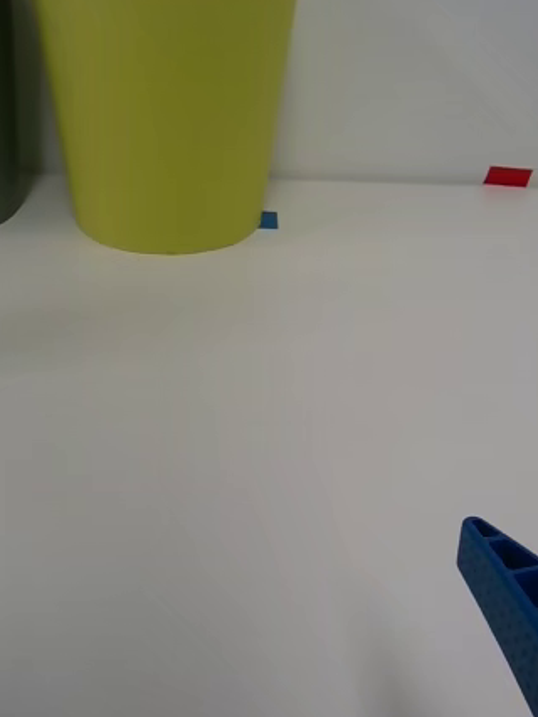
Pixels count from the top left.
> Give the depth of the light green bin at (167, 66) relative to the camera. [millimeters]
412mm
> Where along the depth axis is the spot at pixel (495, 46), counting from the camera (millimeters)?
603mm
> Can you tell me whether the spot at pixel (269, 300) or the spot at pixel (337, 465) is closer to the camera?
The spot at pixel (337, 465)
